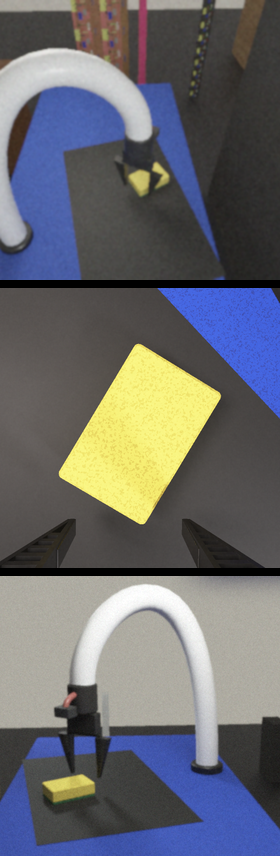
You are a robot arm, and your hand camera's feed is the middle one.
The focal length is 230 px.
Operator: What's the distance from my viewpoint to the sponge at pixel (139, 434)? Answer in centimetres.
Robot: About 16.0 cm from the camera.
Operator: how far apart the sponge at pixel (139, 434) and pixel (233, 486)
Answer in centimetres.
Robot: 9.7 cm
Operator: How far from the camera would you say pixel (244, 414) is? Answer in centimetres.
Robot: The camera is 19.6 cm from pixel (244, 414).
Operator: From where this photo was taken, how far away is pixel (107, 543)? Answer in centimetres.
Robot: It's 19.5 cm away.
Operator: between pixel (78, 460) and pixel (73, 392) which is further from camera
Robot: Pixel (73, 392) is the farther one.
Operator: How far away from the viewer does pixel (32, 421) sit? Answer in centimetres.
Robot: I'd estimate 19.1 cm.
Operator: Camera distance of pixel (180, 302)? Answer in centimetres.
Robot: 19.4 cm from the camera.
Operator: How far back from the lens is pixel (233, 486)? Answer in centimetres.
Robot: Looks like 19.7 cm.
